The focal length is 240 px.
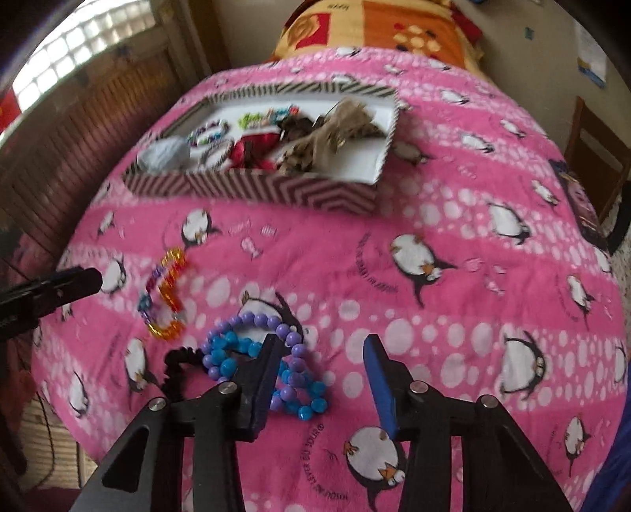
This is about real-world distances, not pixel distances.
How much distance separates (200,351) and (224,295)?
0.149ft

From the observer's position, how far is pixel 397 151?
0.23m

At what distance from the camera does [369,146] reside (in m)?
0.23

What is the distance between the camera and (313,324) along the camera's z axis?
0.15 m

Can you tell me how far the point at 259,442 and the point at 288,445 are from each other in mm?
18

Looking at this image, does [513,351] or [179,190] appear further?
[179,190]

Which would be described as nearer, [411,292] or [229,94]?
[411,292]

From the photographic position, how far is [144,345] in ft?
0.52

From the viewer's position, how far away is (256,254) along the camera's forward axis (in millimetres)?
183

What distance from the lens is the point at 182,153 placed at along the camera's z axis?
0.24 m

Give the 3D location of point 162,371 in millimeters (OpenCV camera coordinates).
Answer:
(-117, 70, 147)

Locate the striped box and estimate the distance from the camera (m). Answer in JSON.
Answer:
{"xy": [275, 193], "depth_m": 0.190}

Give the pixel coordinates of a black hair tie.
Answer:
(177, 366)

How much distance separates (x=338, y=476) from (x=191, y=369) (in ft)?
0.39

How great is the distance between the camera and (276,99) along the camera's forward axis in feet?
1.00

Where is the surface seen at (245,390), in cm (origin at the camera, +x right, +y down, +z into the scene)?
(-2.5, 4.0, 7.7)

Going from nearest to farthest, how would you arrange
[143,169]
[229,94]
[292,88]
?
[143,169] → [292,88] → [229,94]

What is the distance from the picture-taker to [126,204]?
249 mm

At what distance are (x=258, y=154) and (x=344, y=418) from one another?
0.25m
